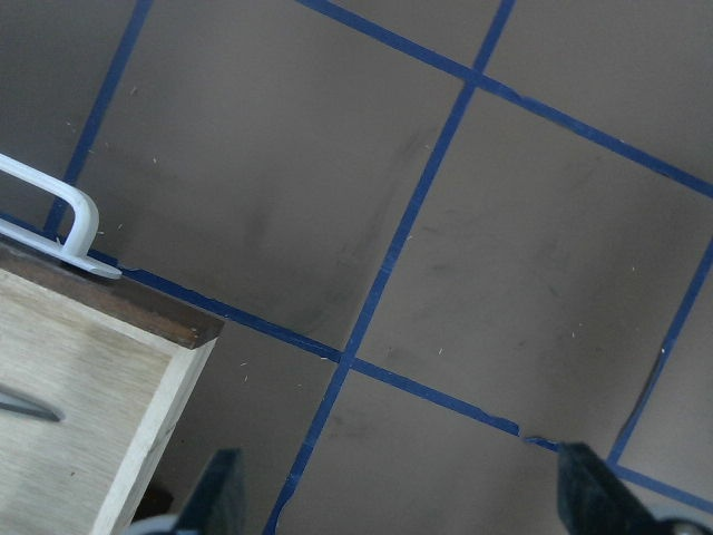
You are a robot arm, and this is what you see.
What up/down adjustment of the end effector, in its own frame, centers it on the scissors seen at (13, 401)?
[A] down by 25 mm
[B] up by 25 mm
A
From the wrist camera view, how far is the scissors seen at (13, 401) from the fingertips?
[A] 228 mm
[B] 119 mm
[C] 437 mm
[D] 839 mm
A
